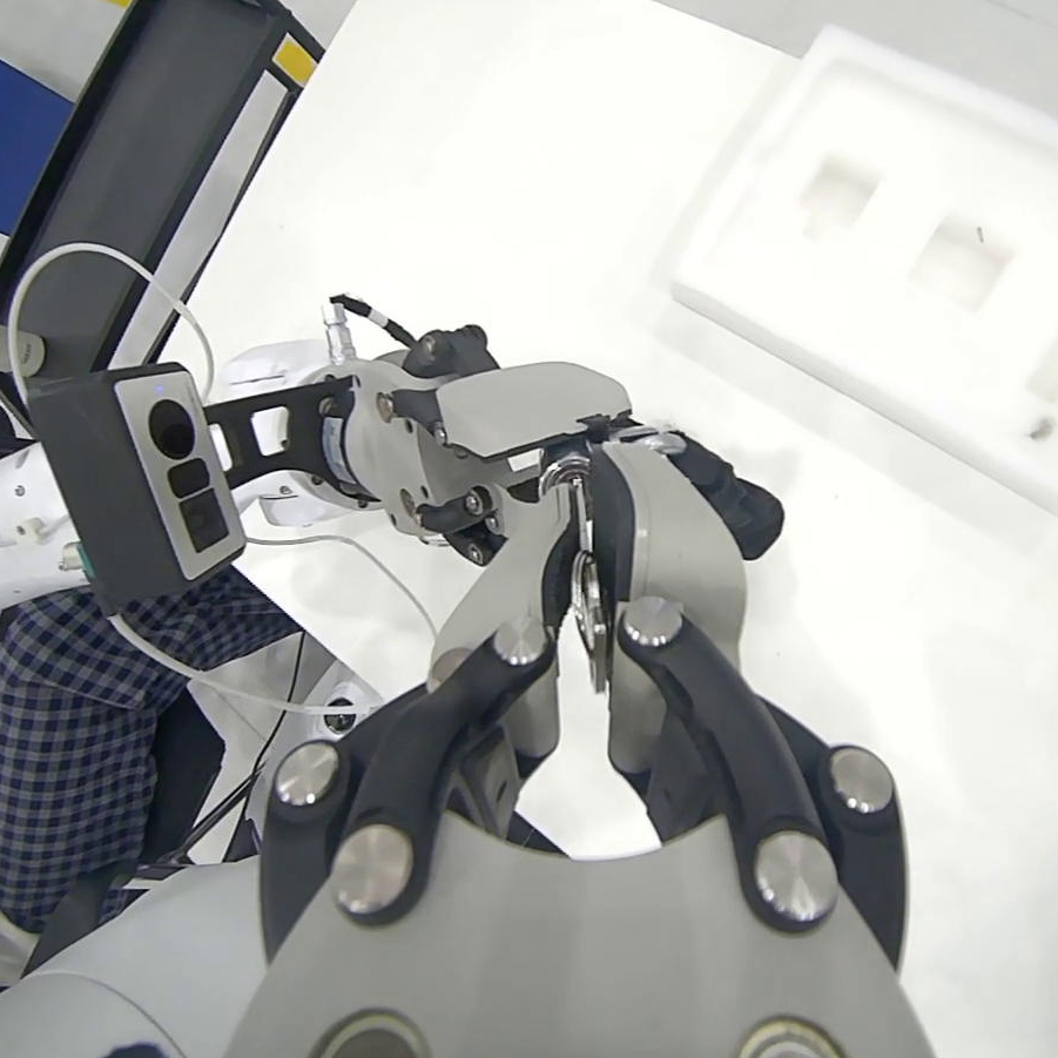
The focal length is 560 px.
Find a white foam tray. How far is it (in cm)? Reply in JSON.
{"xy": [965, 263], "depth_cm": 34.9}
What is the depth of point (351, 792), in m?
0.068
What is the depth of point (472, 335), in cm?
20.1
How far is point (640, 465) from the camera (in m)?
0.111
